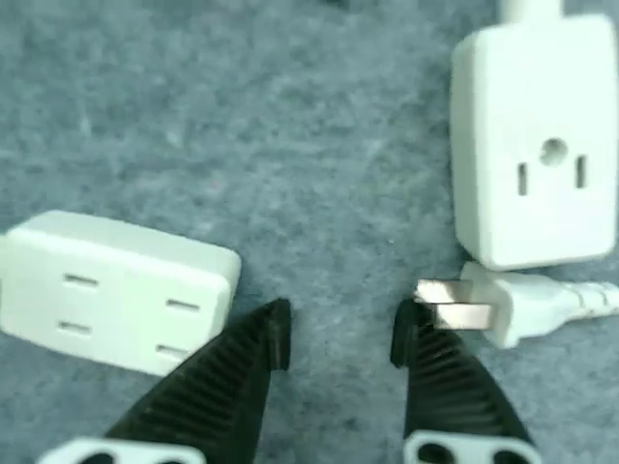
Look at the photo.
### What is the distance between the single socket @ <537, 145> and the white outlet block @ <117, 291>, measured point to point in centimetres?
I'd say 11.4 centimeters.

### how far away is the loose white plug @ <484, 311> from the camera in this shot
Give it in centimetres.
12.1 centimeters, roughly.

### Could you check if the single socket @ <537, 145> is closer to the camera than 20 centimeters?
Yes.

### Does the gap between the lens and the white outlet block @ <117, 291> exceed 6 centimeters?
Yes.

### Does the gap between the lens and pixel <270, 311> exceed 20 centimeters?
No.

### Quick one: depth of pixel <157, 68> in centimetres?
Around 11.2 centimeters.

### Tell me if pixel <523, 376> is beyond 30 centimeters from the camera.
No.

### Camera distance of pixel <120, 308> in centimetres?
12.0 centimeters from the camera.

